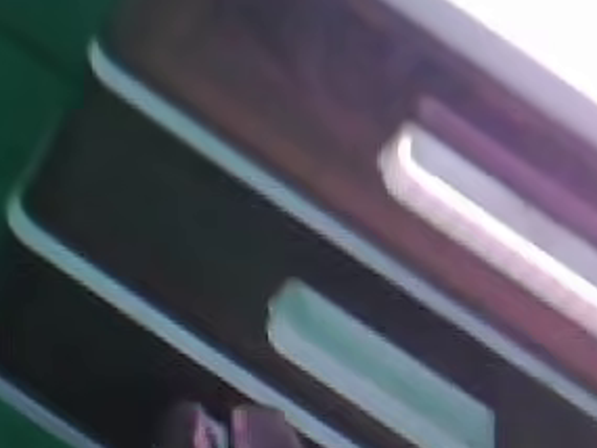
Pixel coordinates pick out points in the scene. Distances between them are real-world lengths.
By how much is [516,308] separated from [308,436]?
0.380 ft

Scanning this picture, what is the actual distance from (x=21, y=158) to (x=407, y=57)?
12.37 inches

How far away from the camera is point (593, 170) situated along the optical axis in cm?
36.8

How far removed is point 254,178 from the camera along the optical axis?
1.306 ft

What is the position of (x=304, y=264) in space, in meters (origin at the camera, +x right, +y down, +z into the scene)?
(0.002, 0.016, 0.414)

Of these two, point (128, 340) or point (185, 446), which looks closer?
point (185, 446)

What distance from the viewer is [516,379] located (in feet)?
1.37

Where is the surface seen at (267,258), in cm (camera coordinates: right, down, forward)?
(-1.3, 1.4, 41.7)

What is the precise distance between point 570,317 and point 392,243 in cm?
7.0

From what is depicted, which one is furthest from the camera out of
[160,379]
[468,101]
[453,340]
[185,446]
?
[160,379]

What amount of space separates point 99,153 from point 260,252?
0.08 m

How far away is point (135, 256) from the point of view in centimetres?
43.5

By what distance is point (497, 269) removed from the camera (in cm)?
39.0

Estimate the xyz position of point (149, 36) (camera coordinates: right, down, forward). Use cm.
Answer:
(-5.6, -7.1, 38.3)

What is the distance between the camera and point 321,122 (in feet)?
1.25

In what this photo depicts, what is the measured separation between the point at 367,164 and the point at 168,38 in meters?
0.09

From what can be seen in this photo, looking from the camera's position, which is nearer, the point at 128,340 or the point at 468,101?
the point at 468,101

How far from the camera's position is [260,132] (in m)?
0.39

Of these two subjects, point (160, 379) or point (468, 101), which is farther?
point (160, 379)

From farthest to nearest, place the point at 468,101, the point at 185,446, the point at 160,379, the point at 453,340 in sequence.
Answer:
the point at 160,379, the point at 453,340, the point at 468,101, the point at 185,446

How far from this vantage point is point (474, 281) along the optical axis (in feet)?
1.30

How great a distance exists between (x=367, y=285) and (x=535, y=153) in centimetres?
8.6

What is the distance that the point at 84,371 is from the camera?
480 millimetres
